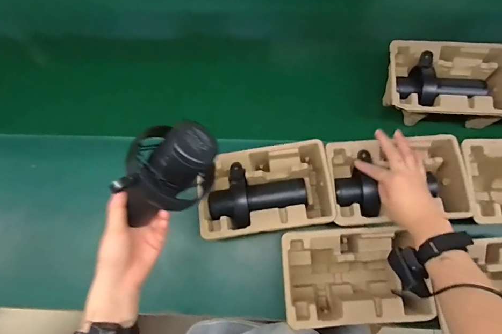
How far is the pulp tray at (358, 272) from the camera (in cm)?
61.1
